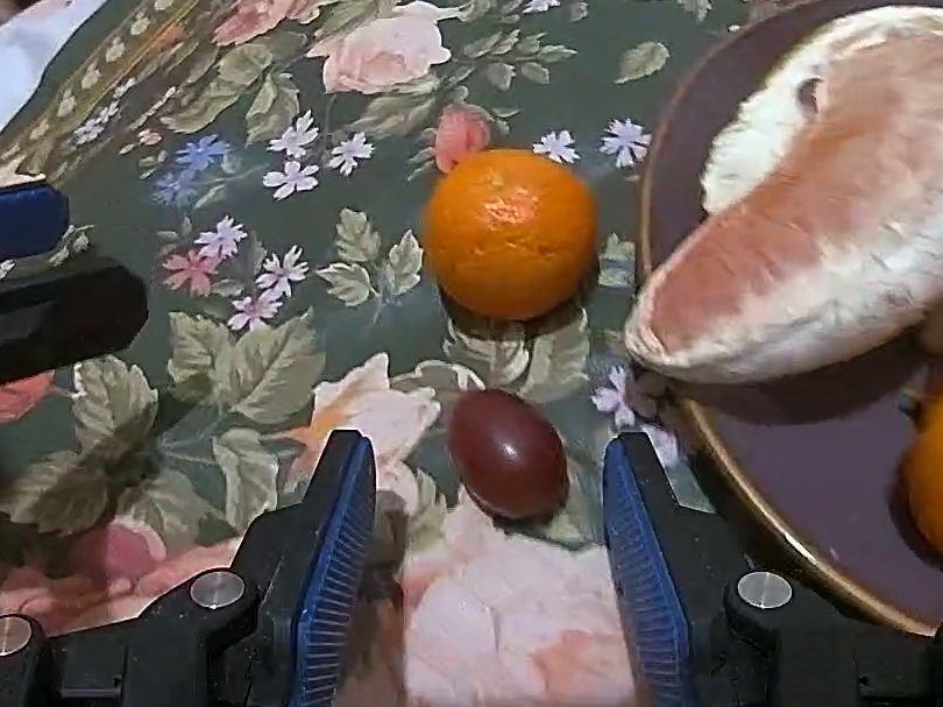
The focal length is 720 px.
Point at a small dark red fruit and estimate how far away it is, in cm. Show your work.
Position in the image: (505, 451)
Edges: (483, 389), (536, 525)
Size in pixels = √((536 − 483)² + (525 − 389)²) = 146 px
Physical size ≈ 2.7 cm
Depth = focal length × physical size / size in pixels = 720 × 2.7 / 146 = 13.3 cm
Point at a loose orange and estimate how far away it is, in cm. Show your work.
Position in the image: (509, 234)
Edges: (509, 148), (509, 323)
Size in pixels = 323 − 148 = 175 px
Physical size ≈ 3.7 cm
Depth = focal length × physical size / size in pixels = 720 × 3.7 / 175 = 15.2 cm
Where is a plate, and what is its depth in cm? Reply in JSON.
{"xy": [807, 499], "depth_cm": 11.4}
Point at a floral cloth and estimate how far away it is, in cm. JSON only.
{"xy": [320, 112], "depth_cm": 20.5}
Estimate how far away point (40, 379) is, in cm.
15.5
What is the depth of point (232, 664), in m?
0.07
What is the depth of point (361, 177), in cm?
19.2
